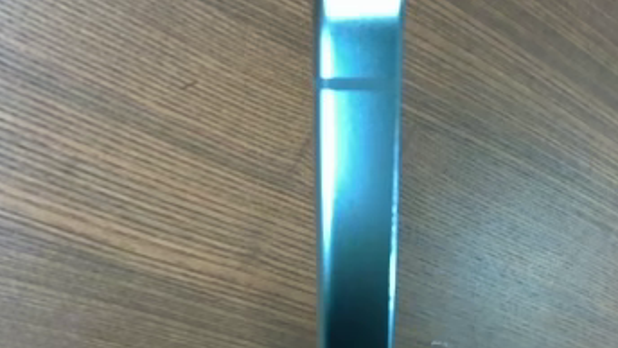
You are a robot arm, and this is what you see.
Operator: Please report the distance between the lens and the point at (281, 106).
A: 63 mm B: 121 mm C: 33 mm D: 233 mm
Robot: D
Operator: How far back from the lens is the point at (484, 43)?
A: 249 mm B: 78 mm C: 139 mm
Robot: A
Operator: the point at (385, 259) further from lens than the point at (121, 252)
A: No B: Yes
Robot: A
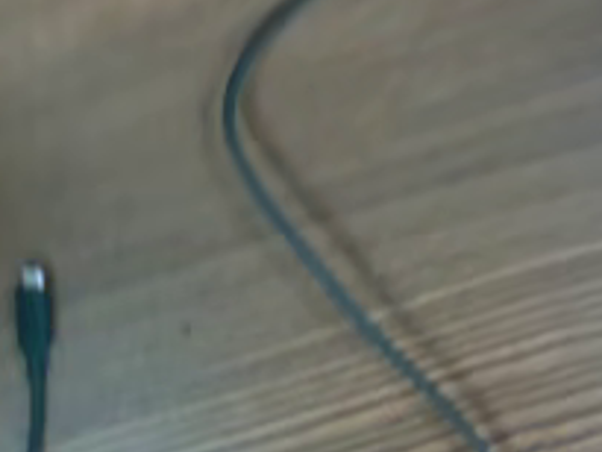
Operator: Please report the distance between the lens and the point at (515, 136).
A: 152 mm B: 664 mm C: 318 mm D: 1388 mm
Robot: C
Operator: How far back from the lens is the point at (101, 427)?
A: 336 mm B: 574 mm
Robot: A
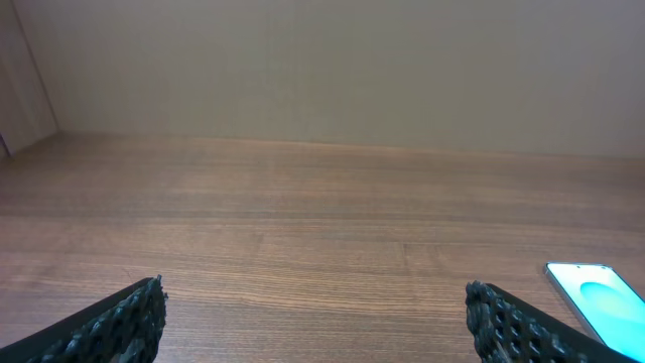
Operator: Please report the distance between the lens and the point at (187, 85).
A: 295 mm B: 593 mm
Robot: B
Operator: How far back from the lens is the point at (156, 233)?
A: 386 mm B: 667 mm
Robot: A
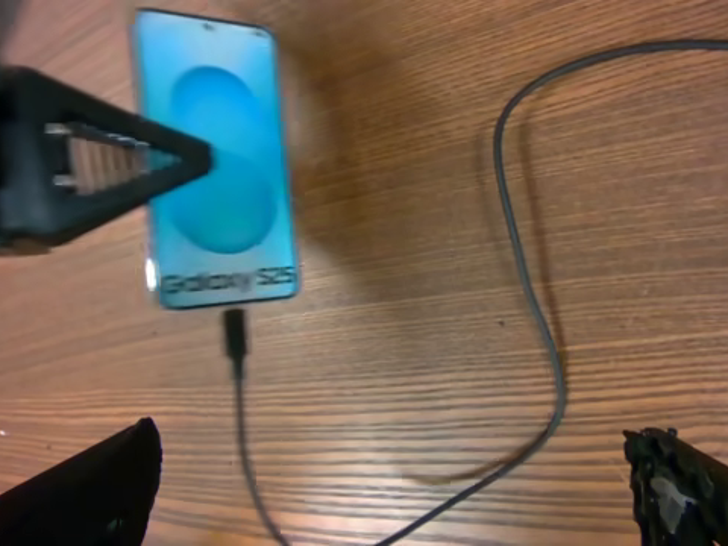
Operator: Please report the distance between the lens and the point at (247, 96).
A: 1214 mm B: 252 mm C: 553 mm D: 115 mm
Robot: B
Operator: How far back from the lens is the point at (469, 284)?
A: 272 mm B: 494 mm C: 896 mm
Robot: A
